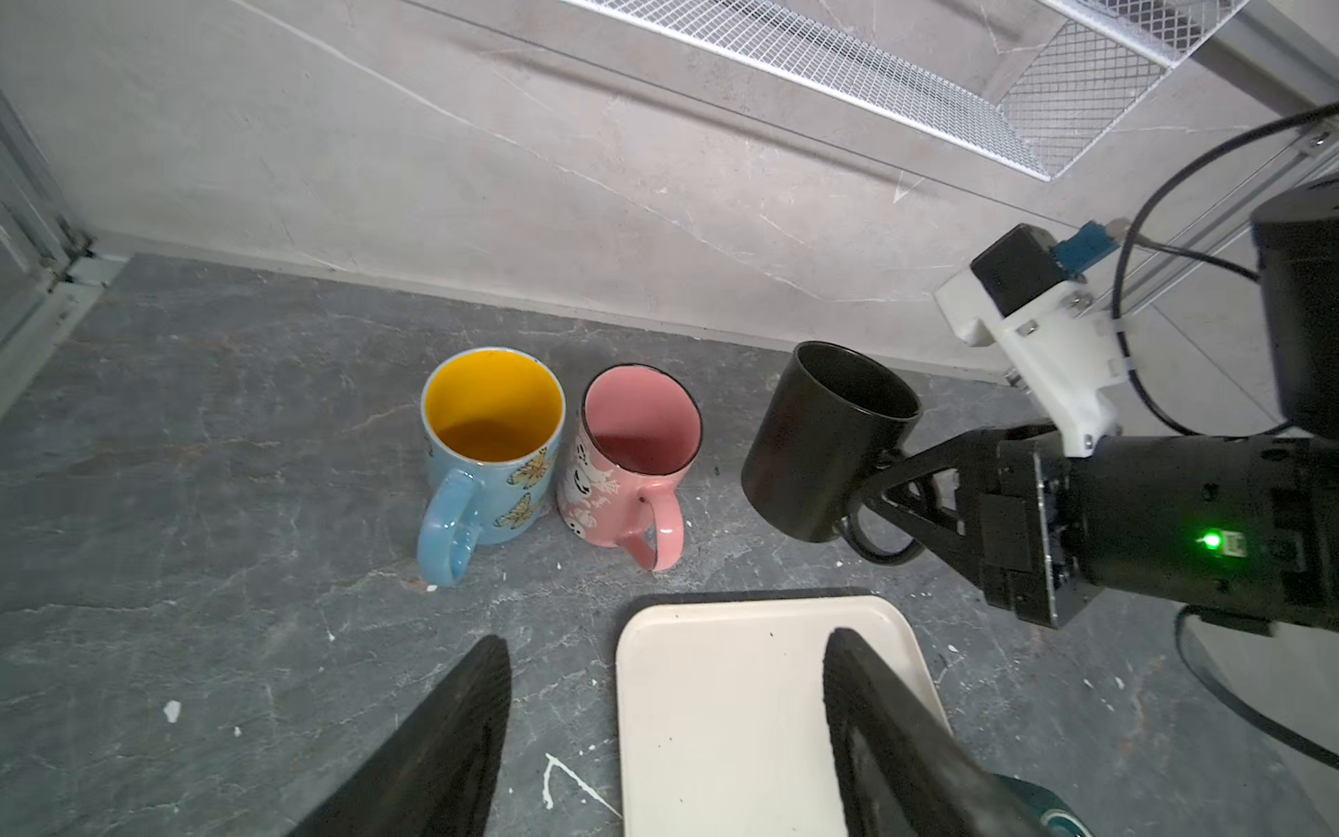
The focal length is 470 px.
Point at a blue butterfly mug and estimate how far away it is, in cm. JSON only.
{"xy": [490, 405], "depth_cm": 33.8}
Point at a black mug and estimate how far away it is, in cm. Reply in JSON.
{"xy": [844, 411], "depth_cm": 25.6}
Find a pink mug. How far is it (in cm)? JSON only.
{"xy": [639, 431], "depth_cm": 37.3}
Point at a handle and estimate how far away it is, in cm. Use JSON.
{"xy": [448, 533], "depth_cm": 25.6}
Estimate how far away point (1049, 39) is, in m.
0.390
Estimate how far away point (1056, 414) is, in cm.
19.2
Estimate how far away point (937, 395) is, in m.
0.673
